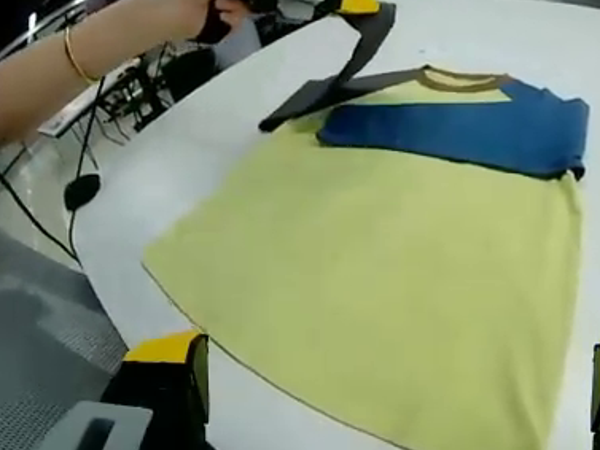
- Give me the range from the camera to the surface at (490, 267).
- 19.8 centimeters
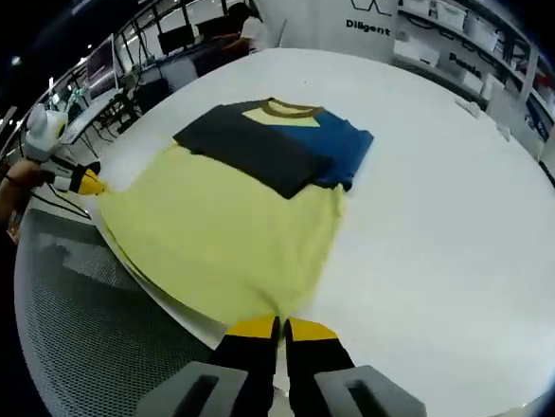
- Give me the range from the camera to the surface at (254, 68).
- 62.0 centimeters
